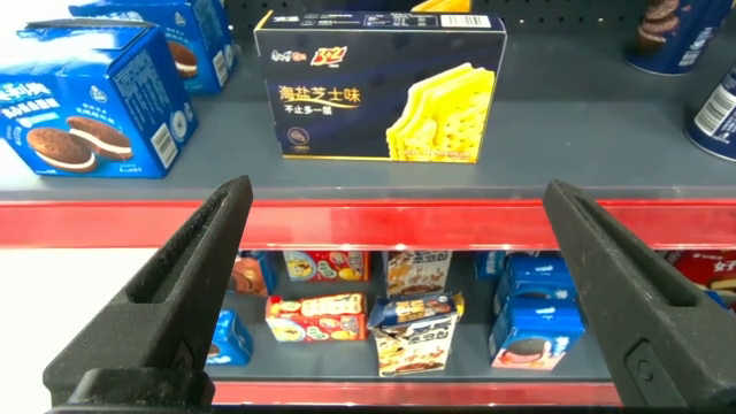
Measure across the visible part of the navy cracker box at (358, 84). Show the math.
True span ≈ 16.3 cm
Edges: (265, 82), (493, 89)
Span in the image = √((493 − 265)² + (89 − 82)²) = 228 px
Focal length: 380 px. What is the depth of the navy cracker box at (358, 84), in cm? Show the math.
Distance from the camera = focal length × true span ÷ span in the image = 380 × 16.3 ÷ 228 = 27.2 cm
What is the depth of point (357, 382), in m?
0.604
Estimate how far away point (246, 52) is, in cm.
46.4
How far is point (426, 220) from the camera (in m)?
0.297
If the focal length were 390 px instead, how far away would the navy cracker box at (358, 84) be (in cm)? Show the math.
Distance from the camera = focal length × true span ÷ span in the image = 390 × 16.3 ÷ 228 = 27.9 cm
